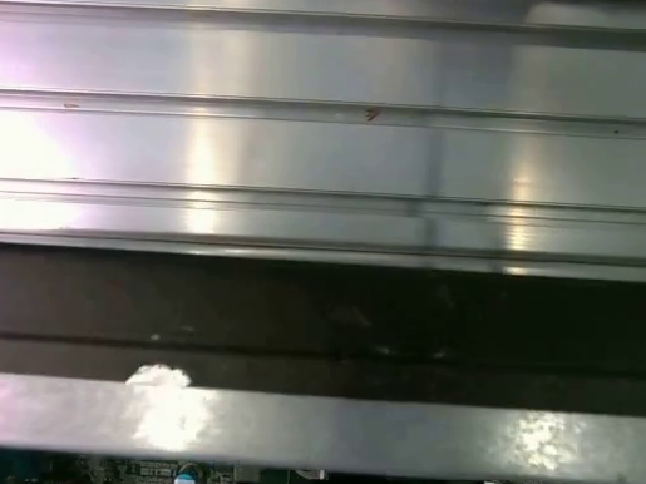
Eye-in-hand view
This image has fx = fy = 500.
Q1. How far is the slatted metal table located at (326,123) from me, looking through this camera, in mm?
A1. 221mm.

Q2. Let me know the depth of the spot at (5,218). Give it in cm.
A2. 21.5cm.

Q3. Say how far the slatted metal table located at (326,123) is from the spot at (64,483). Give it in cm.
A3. 18.2cm.

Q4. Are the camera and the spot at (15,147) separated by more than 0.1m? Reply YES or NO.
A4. YES.

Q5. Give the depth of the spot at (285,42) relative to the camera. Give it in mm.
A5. 223mm.

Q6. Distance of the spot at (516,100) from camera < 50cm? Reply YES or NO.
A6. YES.

